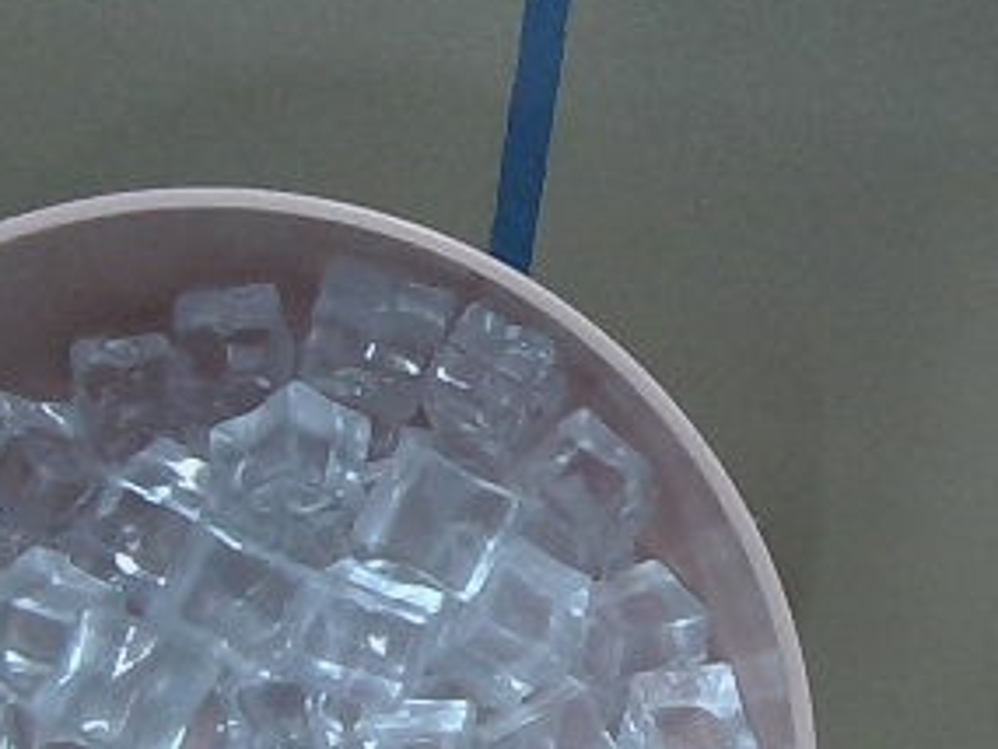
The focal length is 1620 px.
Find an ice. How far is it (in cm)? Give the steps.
Location: (432, 512)
Edges: (376, 485), (495, 545)
Span in pixels = sqrt((495 - 376)**2 + (545 - 485)**2) = 133 px
True span ~ 2.5 cm
Depth = focal length * true span / span in pixels = 1620 * 2.5 / 133 = 30.5 cm
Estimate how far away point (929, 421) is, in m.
0.372
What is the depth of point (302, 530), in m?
0.311
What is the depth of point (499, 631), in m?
0.313
